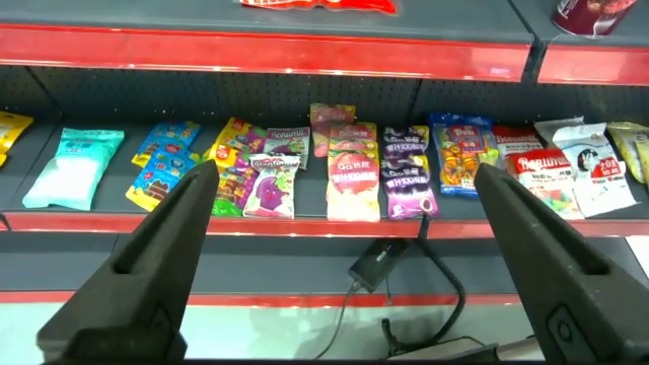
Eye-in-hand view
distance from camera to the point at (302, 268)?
41 inches
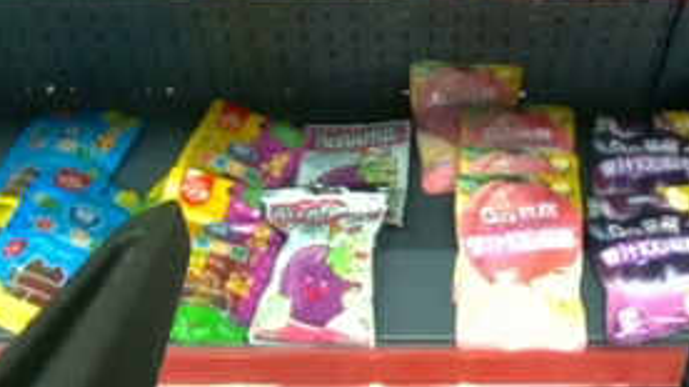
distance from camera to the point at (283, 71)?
33 inches
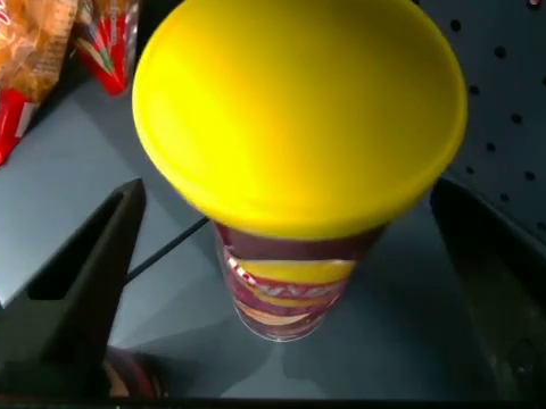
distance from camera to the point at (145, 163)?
12 inches
